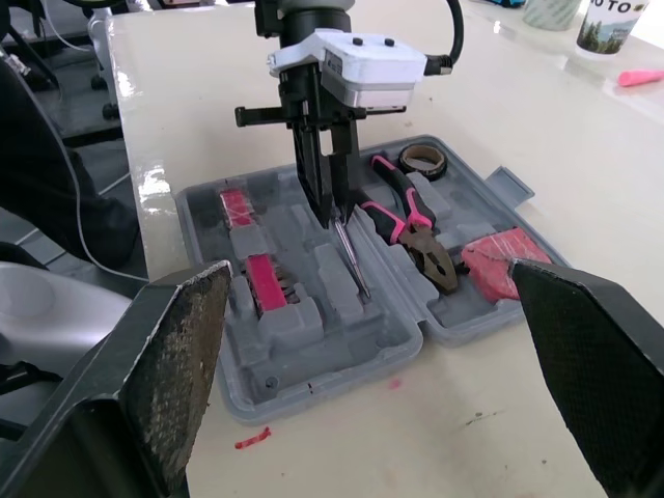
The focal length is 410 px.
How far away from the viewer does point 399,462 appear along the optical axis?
0.678 feet

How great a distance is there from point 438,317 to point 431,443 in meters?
0.076

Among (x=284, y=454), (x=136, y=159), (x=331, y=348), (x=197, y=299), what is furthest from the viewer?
(x=136, y=159)

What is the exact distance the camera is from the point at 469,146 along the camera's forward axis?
0.421 m

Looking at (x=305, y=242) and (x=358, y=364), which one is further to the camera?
(x=305, y=242)

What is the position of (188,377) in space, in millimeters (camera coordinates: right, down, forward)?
(-26, 23, 73)

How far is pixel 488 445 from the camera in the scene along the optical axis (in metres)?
0.214

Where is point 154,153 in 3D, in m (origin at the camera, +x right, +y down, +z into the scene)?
(-0.176, -0.095, 0.399)

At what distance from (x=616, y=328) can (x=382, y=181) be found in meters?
0.299

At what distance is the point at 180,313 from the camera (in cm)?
7.1

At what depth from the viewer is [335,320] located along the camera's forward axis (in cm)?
25.7

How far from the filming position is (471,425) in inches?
8.66

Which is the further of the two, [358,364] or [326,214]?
[326,214]

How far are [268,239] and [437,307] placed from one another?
0.422ft

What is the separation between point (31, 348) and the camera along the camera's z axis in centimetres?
37.2

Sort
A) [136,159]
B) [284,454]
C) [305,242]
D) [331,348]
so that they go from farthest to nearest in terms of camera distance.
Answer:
[136,159] > [305,242] > [331,348] > [284,454]

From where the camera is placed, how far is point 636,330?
0.208 ft

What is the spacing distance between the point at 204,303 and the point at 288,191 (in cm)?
26.9

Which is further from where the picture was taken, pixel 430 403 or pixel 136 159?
pixel 136 159

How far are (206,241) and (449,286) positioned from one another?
0.577 feet

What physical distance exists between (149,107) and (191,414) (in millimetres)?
474

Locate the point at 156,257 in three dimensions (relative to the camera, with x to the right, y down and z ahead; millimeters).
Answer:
(-131, 6, 303)

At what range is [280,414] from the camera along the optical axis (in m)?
0.217
